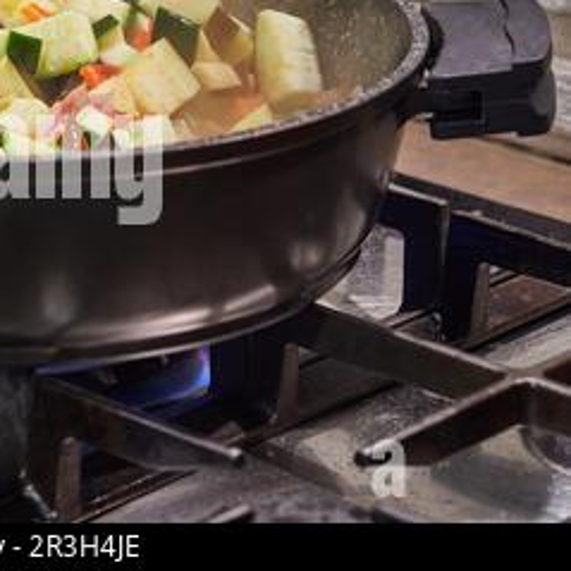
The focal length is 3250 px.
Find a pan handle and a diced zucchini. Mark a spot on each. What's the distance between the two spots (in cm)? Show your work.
Pan handle: pixel (488, 68), depth ≈ 101.7 cm
Diced zucchini: pixel (287, 63), depth ≈ 110.1 cm
Gap in the image plane ≈ 5.6 cm
Depth gap = 110.1 - 101.7 = 8.4 cm
Distance = sqrt(gap in the image plane^2 + depth gap^2) = sqrt(5.6^2 + 8.4^2) = 10.1 cm
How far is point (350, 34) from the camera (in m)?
1.095
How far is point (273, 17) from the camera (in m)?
1.108
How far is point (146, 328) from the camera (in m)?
0.958
